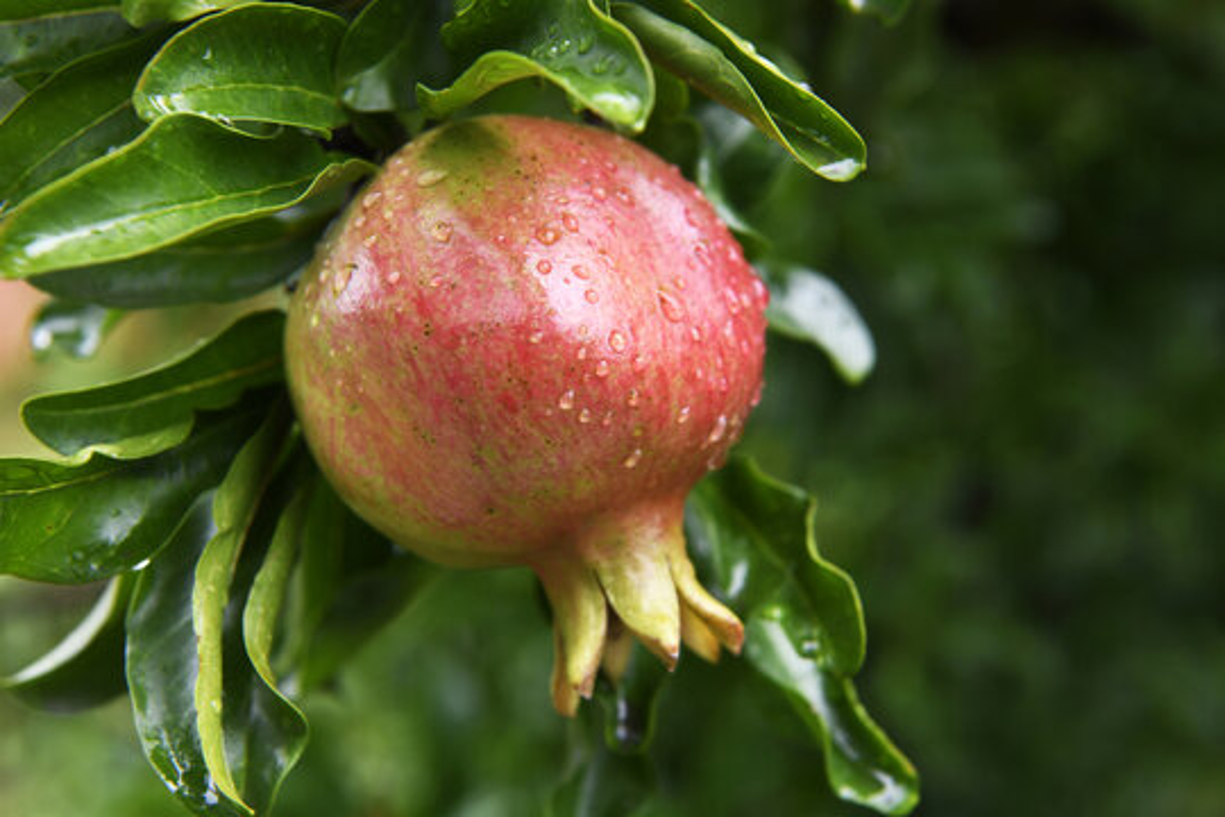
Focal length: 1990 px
Can you see whether the pomegranate located at (536, 371) or the glossy leaf located at (203, 264) is farther from the camera? -> The glossy leaf.
How far away from the viewer does the wet leaf located at (162, 396) sit? Report lengths in cm. -> 35.9 cm.
Find the depth of the green leaf located at (218, 584). Report lengths in cm. -> 34.7 cm.
Could you tell me how far apart the point at (370, 239) and the green leaf located at (218, 584) really are? Report lengths in cm. -> 6.6 cm.
What's the length of the vector from the wet leaf located at (162, 396) to the glossy leaf located at (203, 264)? Report lengths in cm. -> 3.0 cm.
